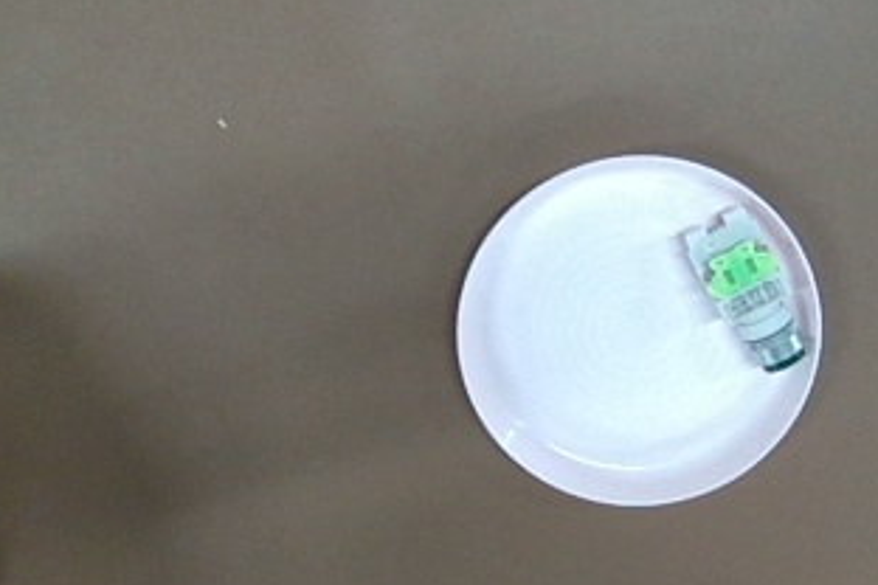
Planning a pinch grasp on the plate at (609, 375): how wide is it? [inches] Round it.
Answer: 7
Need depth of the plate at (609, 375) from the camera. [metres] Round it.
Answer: 0.57
